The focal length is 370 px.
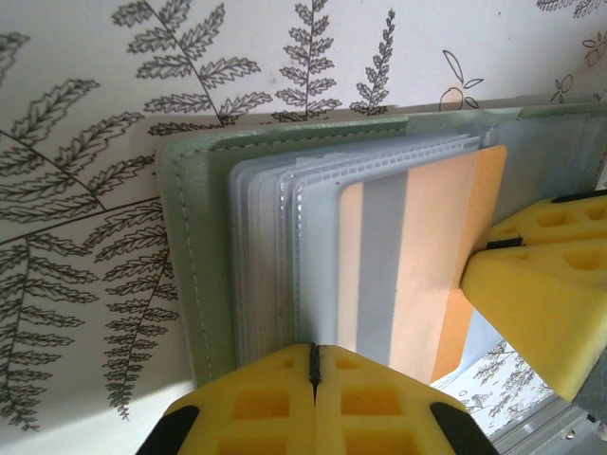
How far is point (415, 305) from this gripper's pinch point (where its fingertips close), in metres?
0.036

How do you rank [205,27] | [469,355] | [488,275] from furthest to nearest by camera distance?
[469,355] > [488,275] > [205,27]

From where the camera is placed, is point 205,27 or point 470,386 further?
point 470,386

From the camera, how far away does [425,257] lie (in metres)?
0.102

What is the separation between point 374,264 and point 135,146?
2.32 inches

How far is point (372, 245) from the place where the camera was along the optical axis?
3.50 inches

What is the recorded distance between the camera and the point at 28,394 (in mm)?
75

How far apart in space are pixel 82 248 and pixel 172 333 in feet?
0.094

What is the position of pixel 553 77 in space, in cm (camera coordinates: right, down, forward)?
(7.7, -4.7, 11.4)

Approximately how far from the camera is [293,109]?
0.252 ft

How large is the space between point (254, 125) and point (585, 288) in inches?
3.30

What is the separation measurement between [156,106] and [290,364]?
0.058 meters

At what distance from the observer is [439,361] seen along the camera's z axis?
0.134 metres

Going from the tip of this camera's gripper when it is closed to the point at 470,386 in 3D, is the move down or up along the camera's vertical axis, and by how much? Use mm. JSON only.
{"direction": "down", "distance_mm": 45}

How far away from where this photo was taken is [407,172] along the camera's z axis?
8.6 cm

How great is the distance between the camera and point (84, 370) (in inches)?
3.09

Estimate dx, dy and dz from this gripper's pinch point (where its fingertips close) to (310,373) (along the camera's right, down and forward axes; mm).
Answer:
(-1, -5, -19)

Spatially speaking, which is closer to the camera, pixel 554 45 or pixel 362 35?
pixel 362 35

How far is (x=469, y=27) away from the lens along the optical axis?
0.296 ft

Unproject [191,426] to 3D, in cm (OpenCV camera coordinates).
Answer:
(-1.8, 3.2, 5.9)

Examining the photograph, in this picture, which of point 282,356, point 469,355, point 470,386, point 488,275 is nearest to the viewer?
point 282,356

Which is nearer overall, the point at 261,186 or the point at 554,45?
the point at 261,186

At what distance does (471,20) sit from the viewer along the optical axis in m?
0.089

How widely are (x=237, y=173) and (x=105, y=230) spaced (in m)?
0.027

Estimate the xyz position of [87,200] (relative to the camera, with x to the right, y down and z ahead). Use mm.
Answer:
(-39, -5, 65)

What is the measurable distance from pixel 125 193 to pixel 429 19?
0.248ft

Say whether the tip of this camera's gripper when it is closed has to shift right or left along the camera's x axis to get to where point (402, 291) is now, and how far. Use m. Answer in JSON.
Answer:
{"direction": "right", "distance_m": 0.025}
